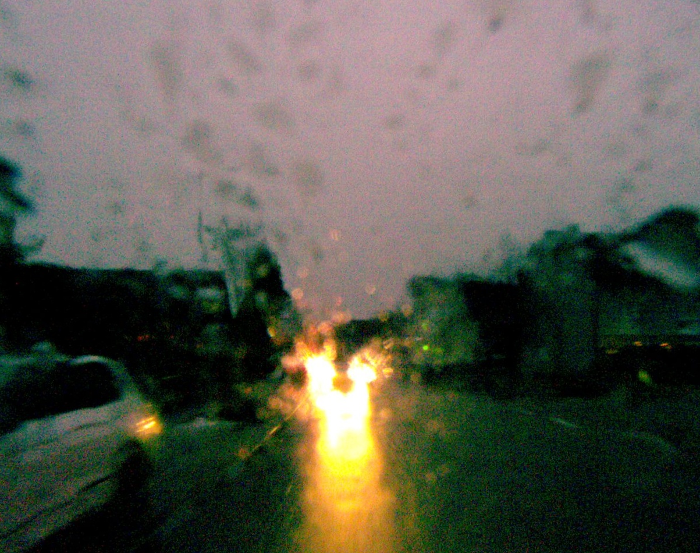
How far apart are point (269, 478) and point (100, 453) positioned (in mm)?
3408

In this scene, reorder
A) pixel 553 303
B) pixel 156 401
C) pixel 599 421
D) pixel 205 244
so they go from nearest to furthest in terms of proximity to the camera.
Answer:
pixel 599 421 < pixel 156 401 < pixel 205 244 < pixel 553 303

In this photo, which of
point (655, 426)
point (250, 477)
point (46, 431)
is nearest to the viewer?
point (46, 431)

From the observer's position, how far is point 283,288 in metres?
47.0

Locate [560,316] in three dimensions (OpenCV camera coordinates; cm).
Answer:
(1544, 306, 3840)

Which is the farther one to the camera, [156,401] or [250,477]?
[156,401]

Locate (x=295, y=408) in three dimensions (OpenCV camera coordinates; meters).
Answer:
(-1.84, 4.53, 17.54)

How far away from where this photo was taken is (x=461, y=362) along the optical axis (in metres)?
54.7

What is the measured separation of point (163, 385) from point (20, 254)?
907 inches

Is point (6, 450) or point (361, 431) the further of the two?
point (361, 431)

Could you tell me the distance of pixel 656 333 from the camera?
34.2 meters

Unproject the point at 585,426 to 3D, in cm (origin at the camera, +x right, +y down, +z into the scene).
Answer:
(506, 323, 1088)

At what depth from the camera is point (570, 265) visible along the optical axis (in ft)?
125

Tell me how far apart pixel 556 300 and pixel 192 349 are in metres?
25.7

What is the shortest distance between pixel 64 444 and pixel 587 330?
3613 centimetres

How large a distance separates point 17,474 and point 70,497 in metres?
0.63

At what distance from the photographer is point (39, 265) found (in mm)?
34246

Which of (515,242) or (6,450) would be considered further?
(515,242)

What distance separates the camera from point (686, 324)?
35.0 meters

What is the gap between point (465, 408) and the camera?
15.6 m

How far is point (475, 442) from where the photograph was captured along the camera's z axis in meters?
9.47

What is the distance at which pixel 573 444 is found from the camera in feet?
29.2

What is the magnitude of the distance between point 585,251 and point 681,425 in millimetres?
28948
